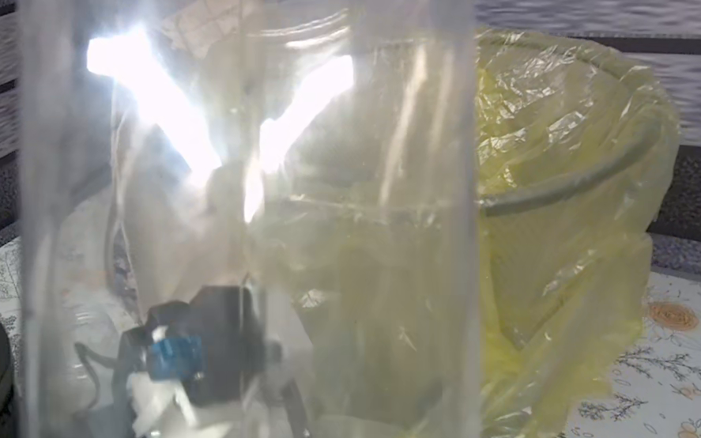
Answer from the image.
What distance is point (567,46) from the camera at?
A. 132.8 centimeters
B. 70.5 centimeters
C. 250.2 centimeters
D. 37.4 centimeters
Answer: D. 37.4 centimeters
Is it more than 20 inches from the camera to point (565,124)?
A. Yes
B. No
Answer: B. No
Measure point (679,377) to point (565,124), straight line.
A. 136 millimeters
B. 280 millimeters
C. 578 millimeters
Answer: B. 280 millimeters
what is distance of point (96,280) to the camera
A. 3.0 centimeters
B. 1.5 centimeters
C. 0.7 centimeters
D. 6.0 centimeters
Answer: D. 6.0 centimeters
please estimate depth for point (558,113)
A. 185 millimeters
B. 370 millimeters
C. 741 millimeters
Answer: B. 370 millimeters
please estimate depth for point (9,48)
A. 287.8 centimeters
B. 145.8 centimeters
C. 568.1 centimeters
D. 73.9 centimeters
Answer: D. 73.9 centimeters
